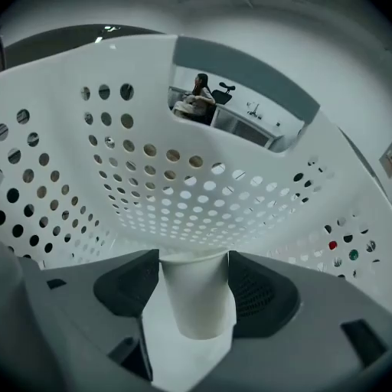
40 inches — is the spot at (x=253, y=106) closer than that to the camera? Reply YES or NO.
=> NO
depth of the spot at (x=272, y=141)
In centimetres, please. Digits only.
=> 123.1
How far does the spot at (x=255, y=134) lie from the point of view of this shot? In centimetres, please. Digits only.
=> 214.8
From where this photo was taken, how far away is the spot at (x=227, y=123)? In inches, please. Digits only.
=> 94.2
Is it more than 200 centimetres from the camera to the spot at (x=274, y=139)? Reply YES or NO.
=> NO
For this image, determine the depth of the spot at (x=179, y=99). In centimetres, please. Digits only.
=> 273.8
